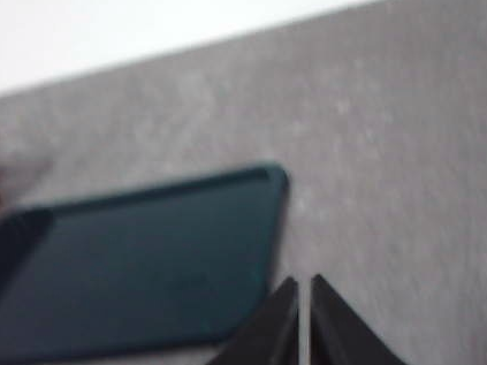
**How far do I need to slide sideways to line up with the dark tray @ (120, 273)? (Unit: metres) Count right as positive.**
-0.124

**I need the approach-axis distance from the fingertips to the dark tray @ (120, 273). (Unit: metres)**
0.200

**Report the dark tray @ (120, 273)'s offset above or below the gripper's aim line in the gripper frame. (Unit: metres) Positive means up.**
-0.122

